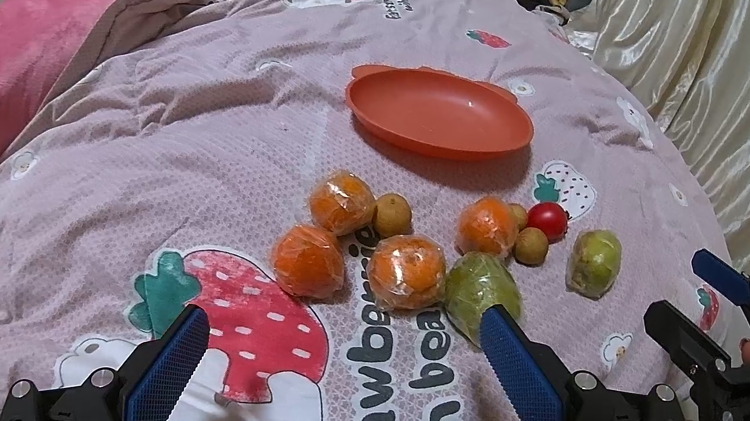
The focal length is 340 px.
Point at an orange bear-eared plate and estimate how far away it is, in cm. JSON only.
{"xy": [425, 111], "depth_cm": 28.0}
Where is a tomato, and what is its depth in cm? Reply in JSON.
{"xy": [546, 216], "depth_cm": 20.9}
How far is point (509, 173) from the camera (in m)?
0.242
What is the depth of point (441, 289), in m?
0.170
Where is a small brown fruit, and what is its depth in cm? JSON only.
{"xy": [531, 247], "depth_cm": 19.7}
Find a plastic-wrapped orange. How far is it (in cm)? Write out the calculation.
Pixel: (407, 265)
Opposite edges: (367, 272), (445, 272)
Apparent size = 445 − 367 = 78 px
Real size ≈ 4.2 cm
Distance from the camera = focal length × real size ÷ apparent size = 340 × 4.2 ÷ 78 = 18.3 cm
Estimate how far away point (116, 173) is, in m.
0.202
